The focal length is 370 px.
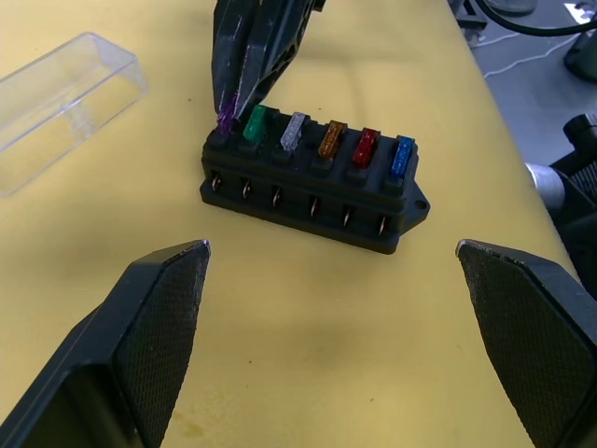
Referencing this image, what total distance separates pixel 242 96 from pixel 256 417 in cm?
12.6

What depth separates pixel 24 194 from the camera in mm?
170

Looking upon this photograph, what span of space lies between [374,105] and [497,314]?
0.547ft

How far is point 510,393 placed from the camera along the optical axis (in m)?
0.078

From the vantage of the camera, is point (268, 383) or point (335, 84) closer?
point (268, 383)

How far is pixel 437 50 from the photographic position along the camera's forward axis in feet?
0.853

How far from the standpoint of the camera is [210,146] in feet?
0.531

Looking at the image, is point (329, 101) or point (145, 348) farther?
point (329, 101)

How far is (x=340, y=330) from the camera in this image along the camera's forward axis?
148 millimetres

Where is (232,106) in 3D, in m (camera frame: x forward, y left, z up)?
(0.160, 0.029, 0.050)

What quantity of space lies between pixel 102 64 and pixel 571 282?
0.247 meters

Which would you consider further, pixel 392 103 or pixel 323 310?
pixel 392 103

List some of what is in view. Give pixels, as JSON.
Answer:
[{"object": "clear cover", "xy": [66, 107]}]

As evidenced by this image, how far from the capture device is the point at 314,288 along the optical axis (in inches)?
6.26

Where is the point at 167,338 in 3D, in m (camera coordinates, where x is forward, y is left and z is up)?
(0.072, 0.026, -0.023)

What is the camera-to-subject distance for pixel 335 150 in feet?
0.532

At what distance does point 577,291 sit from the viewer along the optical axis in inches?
2.66

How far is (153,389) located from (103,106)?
182 mm
